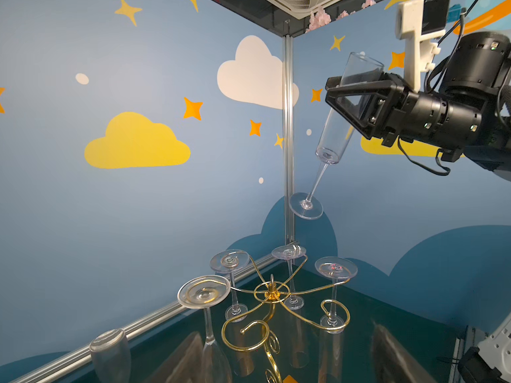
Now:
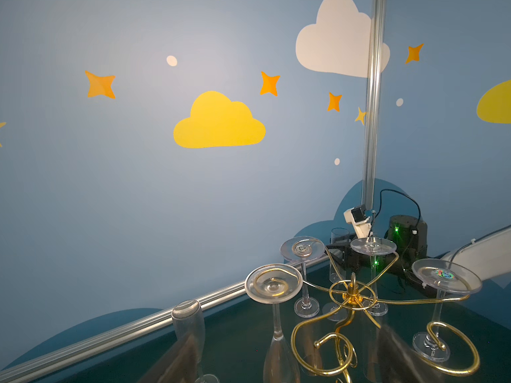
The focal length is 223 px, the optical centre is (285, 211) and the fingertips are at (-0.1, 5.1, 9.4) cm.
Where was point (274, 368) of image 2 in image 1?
[207, 374]
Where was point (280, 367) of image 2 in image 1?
[213, 371]
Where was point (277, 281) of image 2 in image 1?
[208, 290]
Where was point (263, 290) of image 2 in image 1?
[196, 298]
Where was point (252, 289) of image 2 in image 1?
[185, 299]
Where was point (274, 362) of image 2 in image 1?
[207, 367]
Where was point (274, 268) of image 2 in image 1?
[205, 280]
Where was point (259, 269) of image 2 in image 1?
[191, 282]
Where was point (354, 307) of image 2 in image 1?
[273, 301]
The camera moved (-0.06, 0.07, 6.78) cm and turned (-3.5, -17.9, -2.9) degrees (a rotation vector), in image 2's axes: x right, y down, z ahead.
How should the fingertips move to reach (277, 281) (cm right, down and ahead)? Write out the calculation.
Match in image 1: (208, 290)
Lens distortion: small, but non-square pixels can throw off triangulation
Depth by eye ≈ 27.1 cm
Right of the camera ≈ -0.9 cm
Down from the camera ≈ 7.9 cm
Offset = (right, down, depth) - fingertips = (-0.9, 7.9, 27.1) - (-0.1, 5.1, 9.4) = (-0.8, 2.8, 17.7) cm
Would closing now pinch that exact spot? no
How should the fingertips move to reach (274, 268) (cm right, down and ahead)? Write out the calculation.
Match in image 1: (205, 280)
Lens distortion: small
Without the rotation = (205, 280) rotated by (3.5, 17.9, 2.9) degrees = (276, 260)
Disparity in y = 260 - 268 = -8 px, too small to triangulate
Depth by eye ≈ 28.8 cm
Right of the camera ≈ -1.3 cm
Down from the camera ≈ 6.9 cm
Offset = (right, down, depth) - fingertips = (-1.3, 6.9, 28.8) - (-0.1, 5.1, 9.4) = (-1.2, 1.8, 19.4) cm
Would closing now pinch that exact spot? no
